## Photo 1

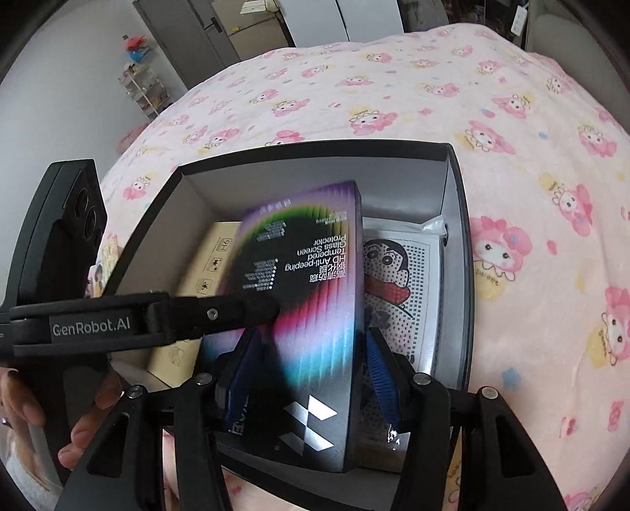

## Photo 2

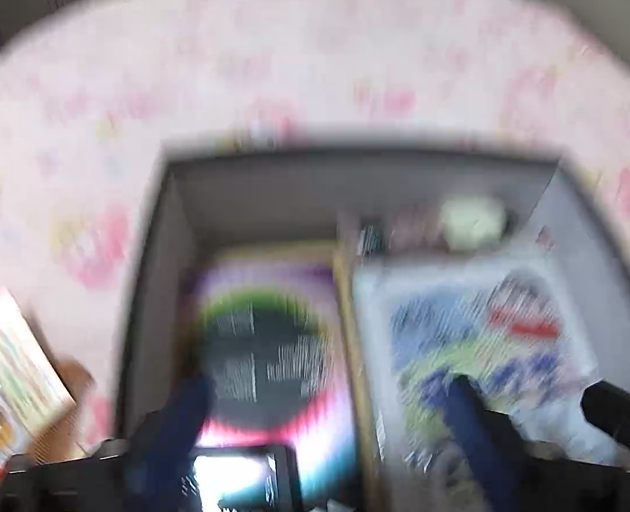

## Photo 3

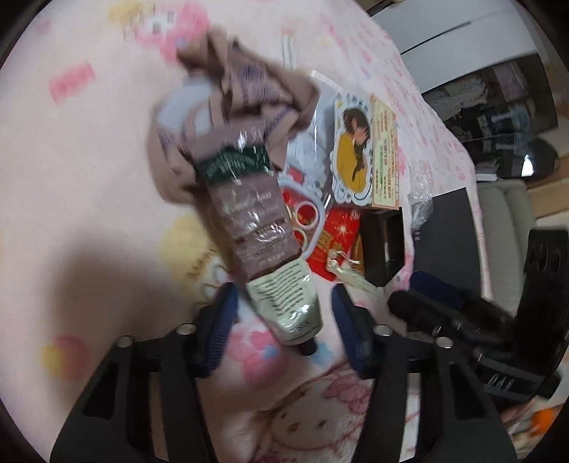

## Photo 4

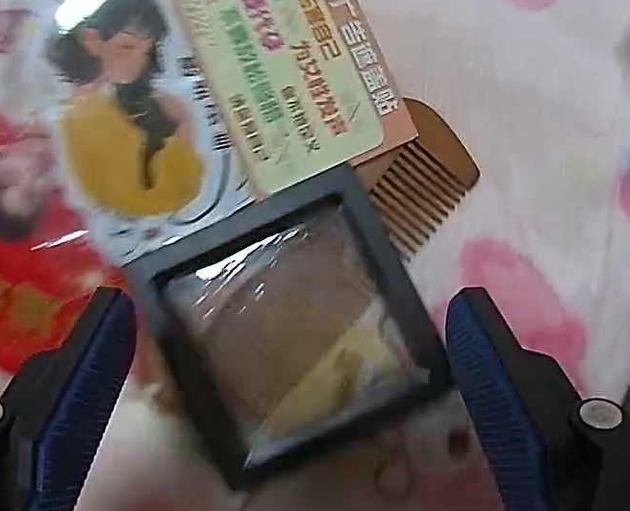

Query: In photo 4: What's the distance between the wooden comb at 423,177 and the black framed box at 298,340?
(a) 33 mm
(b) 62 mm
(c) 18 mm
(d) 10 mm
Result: (b)
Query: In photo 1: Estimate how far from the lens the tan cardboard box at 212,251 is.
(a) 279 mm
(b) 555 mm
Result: (a)
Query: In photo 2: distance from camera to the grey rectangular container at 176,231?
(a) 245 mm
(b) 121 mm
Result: (a)
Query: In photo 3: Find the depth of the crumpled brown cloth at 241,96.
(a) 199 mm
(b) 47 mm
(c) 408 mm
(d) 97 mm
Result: (d)
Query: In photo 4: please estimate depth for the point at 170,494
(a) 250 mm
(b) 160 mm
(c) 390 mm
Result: (b)
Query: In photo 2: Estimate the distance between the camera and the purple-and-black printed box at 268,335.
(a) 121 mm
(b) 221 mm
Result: (b)
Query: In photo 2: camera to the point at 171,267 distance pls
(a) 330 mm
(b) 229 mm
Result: (b)
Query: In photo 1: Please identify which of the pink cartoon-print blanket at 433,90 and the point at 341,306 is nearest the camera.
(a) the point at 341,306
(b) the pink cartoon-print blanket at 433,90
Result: (a)
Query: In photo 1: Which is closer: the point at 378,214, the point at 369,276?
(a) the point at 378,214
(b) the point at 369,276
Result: (b)
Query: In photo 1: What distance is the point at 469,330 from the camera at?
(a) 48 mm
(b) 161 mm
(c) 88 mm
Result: (c)
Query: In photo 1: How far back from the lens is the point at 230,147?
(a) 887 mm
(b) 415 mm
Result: (b)
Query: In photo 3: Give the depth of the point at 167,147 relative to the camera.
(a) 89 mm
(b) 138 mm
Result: (a)
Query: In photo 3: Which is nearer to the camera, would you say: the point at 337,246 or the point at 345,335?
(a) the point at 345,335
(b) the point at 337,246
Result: (a)
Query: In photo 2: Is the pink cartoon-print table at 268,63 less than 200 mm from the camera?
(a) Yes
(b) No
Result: (b)
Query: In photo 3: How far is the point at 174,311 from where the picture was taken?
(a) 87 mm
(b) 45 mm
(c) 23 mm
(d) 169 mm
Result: (a)
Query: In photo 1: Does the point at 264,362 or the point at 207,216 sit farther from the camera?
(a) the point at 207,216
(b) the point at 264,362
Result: (a)
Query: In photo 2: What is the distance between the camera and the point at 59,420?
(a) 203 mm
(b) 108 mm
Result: (a)
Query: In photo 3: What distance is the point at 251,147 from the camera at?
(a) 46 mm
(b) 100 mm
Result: (b)
